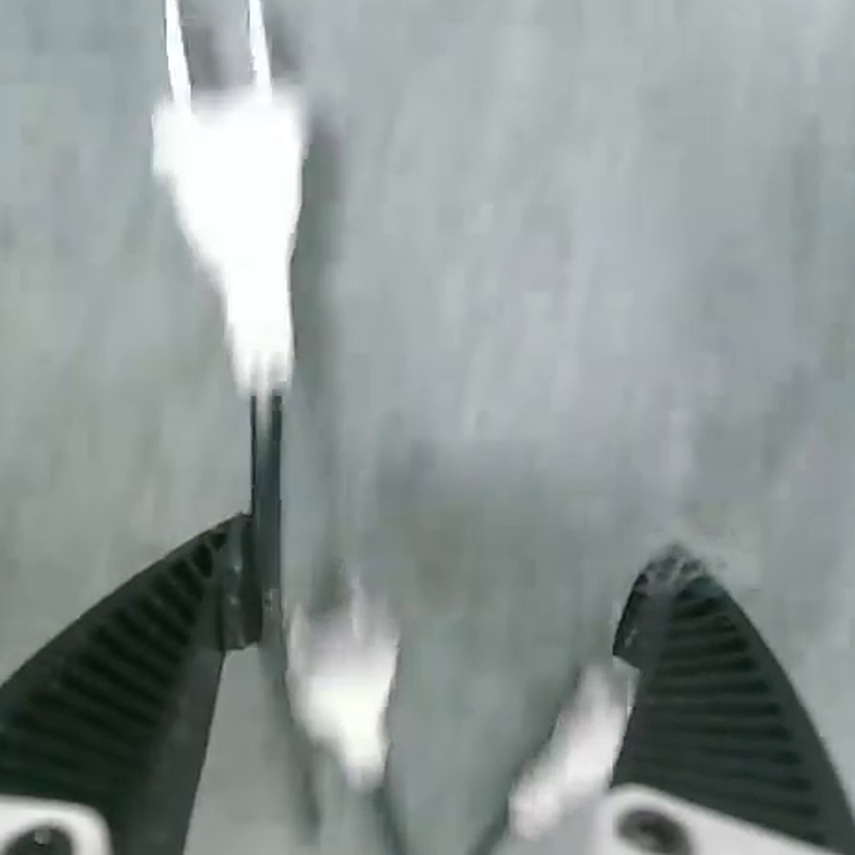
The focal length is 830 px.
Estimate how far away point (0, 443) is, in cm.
16.2
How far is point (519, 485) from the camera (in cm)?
17.0
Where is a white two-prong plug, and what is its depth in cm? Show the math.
Position in the image: (228, 147)
Endpoints: (169, 191), (300, 191)
Apparent size = 300 - 169 = 131 px
Actual size ≈ 2.3 cm
Distance = focal length * actual size / apparent size = 830 * 2.3 / 131 = 14.6 cm
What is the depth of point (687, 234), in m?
0.147
